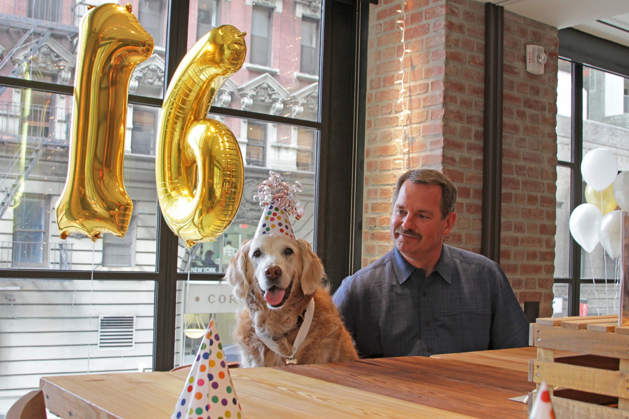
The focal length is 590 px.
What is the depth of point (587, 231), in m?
3.81
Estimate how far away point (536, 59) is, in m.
3.54
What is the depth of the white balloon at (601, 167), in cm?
376.4
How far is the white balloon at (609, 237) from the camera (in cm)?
345.3
